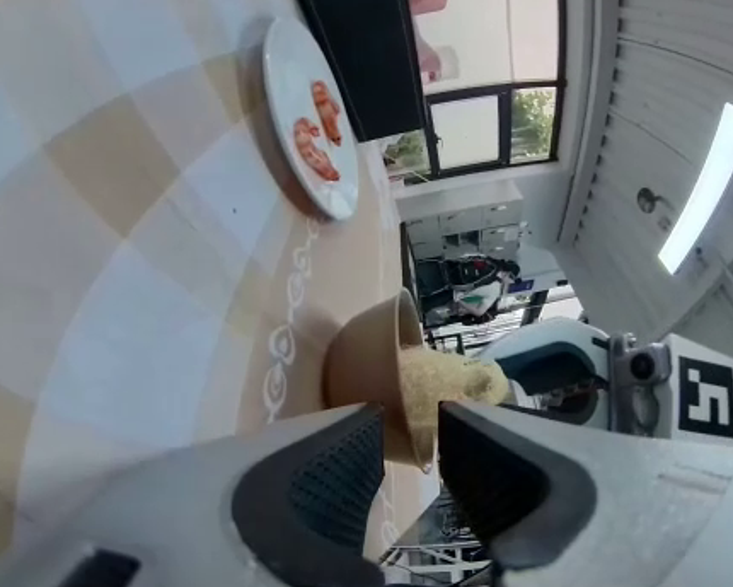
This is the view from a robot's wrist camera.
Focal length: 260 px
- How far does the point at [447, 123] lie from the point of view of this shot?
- approximately 239 cm
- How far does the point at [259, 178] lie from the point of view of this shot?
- approximately 12 cm
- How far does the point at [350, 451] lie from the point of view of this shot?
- approximately 9 cm
